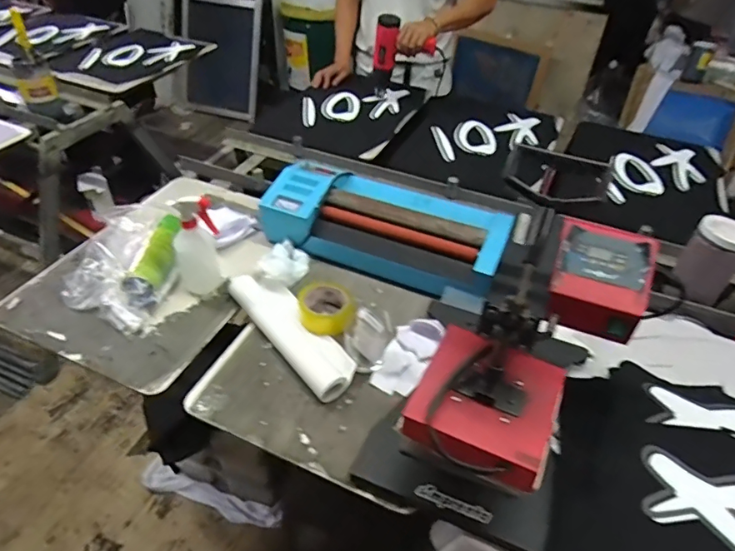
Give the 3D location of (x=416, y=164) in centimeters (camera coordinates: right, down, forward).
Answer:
(13.9, -31.6, 142.5)

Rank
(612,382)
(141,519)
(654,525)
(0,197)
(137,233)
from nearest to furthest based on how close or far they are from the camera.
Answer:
(654,525)
(612,382)
(137,233)
(141,519)
(0,197)

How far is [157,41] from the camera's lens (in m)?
1.976

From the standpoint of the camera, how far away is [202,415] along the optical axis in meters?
0.785

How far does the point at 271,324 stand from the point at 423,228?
353 millimetres

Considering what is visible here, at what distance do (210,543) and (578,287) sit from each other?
4.115 ft

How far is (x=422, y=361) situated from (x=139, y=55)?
168.1 cm

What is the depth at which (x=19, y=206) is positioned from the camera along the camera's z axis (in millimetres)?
2221

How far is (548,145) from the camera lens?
5.042ft

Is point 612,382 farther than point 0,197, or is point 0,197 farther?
point 0,197

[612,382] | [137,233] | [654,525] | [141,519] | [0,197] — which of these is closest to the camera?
[654,525]

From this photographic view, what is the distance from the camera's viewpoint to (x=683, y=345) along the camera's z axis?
36.75 inches

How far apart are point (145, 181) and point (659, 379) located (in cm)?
237.7

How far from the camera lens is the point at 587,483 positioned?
695 millimetres

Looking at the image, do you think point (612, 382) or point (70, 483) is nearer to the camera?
point (612, 382)

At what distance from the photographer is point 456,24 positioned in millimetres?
1638

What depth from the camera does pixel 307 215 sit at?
1.014 m

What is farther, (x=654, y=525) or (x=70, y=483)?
(x=70, y=483)

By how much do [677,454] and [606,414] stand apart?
0.337 ft

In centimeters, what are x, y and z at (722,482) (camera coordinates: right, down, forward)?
(49.0, 28.6, 69.2)

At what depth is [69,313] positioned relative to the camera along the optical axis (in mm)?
928

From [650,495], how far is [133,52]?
205.9cm

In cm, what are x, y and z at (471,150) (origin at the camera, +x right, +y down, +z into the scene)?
(29.9, -36.2, 144.7)
